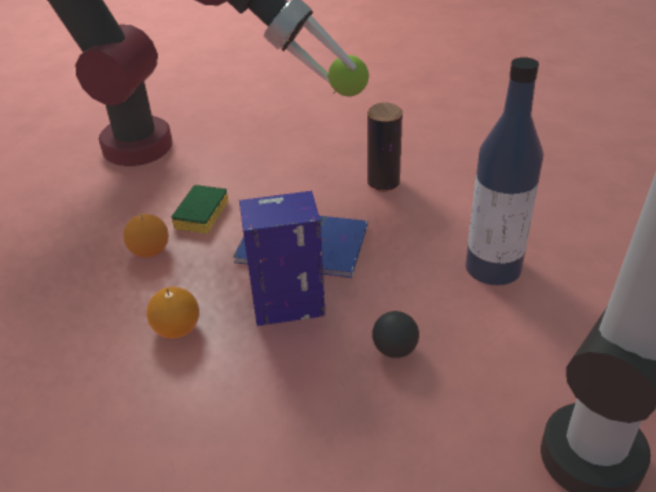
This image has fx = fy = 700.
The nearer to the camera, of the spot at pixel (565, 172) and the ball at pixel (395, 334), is the ball at pixel (395, 334).
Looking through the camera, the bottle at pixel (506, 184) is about 84.8 cm away.
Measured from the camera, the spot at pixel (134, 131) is 119.6 cm away.
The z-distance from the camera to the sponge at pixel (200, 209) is 106.5 cm.
